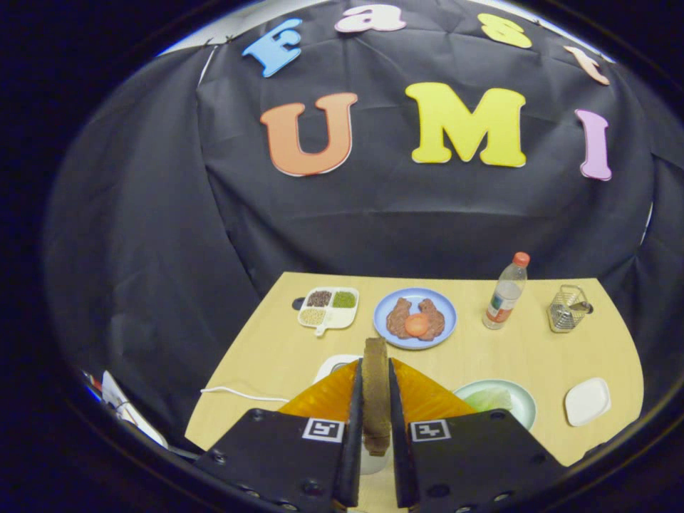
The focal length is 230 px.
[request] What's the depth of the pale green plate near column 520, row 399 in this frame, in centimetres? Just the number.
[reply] 23.8
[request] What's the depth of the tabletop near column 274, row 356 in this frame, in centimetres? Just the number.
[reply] 47.5
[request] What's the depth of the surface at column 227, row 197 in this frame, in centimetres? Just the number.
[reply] 76.3
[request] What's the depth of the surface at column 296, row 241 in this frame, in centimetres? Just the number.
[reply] 79.8
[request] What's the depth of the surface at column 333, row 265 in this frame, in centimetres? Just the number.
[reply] 82.6
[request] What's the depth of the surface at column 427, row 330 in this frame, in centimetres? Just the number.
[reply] 46.6
